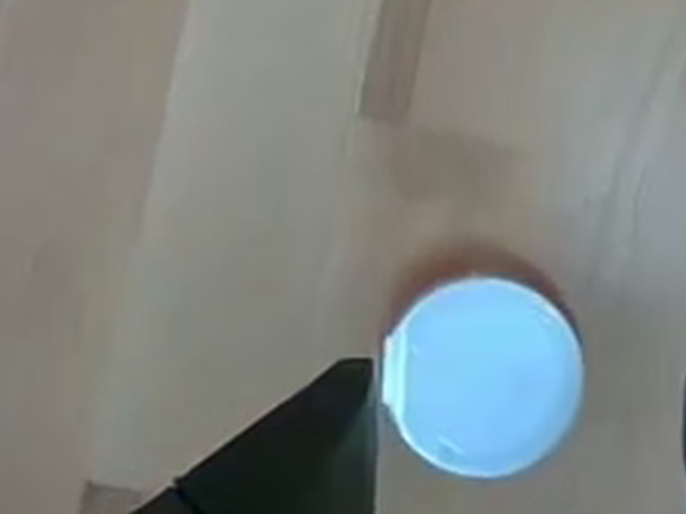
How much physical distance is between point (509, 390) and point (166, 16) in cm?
14.1

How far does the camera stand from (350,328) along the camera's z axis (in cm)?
23.2

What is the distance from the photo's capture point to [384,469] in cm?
23.2

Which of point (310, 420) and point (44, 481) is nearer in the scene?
point (310, 420)

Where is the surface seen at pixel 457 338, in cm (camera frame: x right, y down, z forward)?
(1.6, 1.1, 13.2)

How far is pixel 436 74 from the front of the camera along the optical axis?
0.229 metres

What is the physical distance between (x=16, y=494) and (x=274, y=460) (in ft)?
0.576

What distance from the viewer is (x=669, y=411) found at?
0.743ft

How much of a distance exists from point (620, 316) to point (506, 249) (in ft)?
0.101

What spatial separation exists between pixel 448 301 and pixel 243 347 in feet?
0.357

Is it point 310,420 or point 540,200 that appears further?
point 540,200

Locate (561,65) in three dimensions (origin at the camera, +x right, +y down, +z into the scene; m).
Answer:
(0.051, -0.045, 0.227)

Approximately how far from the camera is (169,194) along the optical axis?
0.235m

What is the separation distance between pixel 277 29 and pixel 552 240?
81 mm

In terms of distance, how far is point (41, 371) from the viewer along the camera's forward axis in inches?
9.36

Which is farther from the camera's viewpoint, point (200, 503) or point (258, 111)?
point (258, 111)

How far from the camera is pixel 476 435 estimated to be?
0.132 meters

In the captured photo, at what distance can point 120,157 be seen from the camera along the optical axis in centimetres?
23.5

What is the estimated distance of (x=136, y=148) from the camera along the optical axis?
0.235 metres

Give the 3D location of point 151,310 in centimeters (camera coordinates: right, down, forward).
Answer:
(-4.3, 1.2, 23.5)
